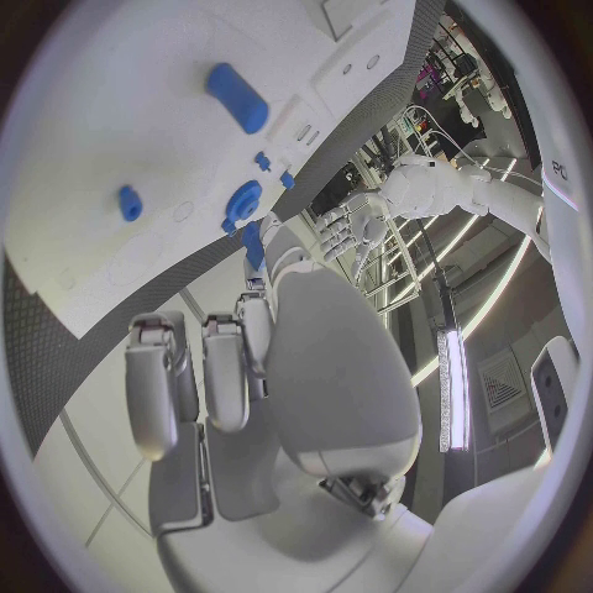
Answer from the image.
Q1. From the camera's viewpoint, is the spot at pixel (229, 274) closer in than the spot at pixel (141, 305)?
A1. No.

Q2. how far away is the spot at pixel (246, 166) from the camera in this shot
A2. 17.2 centimeters.

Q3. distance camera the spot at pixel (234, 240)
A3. 36.5 centimeters.

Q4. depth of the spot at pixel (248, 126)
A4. 6.4 centimeters.

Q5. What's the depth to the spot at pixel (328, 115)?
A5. 18.1 centimeters.

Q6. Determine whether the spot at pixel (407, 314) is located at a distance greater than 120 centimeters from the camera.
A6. Yes.

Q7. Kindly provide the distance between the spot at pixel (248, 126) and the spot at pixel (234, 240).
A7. 32.3 centimeters.

